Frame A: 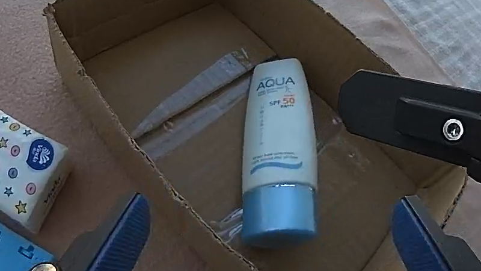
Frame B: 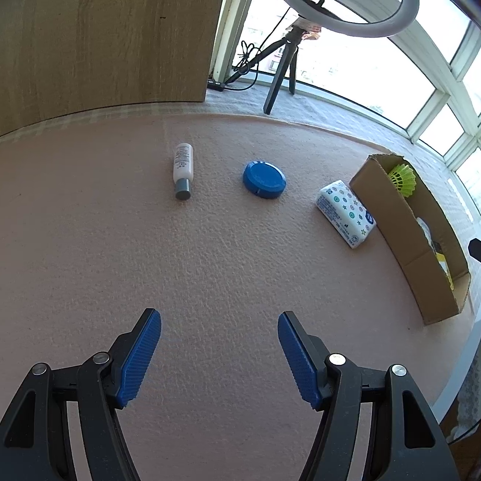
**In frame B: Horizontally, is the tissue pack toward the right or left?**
right

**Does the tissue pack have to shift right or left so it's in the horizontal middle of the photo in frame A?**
right

